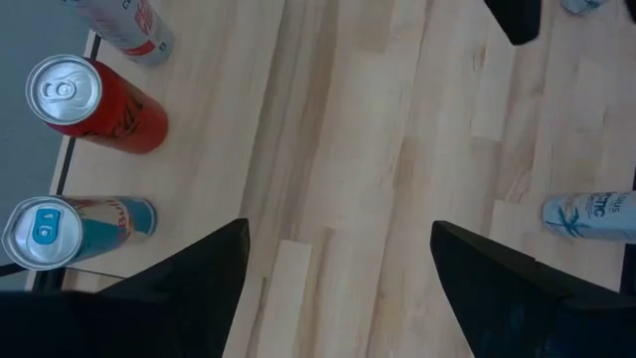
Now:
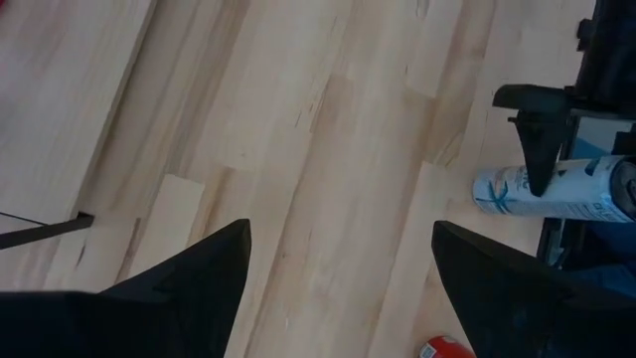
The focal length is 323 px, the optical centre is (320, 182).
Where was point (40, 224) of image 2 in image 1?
hidden
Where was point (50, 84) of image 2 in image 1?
[199, 187]
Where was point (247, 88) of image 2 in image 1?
[336, 159]
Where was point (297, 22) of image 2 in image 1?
[370, 96]
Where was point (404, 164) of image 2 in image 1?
[479, 205]
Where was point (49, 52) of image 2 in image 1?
[196, 164]
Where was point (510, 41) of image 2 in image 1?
[567, 75]
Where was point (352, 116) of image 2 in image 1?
[427, 170]
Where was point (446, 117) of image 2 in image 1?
[513, 157]
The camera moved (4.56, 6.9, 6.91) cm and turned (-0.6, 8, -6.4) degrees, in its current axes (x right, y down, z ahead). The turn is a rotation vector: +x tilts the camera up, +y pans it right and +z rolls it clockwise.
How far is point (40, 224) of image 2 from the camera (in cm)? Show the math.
Same point in image 1: hidden, so can't triangulate
Estimated depth ~ 27.0 cm
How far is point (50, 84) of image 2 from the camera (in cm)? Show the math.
Same point in image 1: (199, 187)
Lens distortion: small
Corrected for the turn = (199, 187) rotated by (0.6, -8, 6.4) degrees = (145, 167)
Disparity in x = 145 - 50 = 95 px
Pixels from centre = 145 - 320 = -175 px
Depth = (focal length * move right - pixels from centre * move ahead) / disparity = (323 * 4.56 - (-175) * 6.91) / 95 = (1472.88 - (-1209.25)) / 95 = 2682.13 / 95 = 28.2 cm
